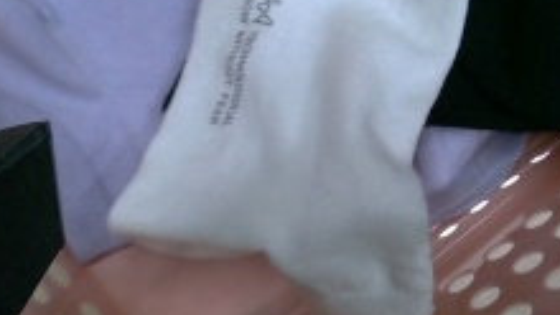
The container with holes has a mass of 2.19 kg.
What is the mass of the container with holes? The container with holes has a mass of 2.19 kg.
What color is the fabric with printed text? The fabric with printed text is white.
Distance of the spot at column 77, row 74 from the lens (millimetres)? Return JSON. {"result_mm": 173}
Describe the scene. A white fabric item with small dark printing lies across lilac fabric, with something black behind it at the upper right. They are in or over a pinkish container with rows of holes. A dark object juts in from the left edge.
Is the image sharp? No, the image is soft and somewhat blurry.
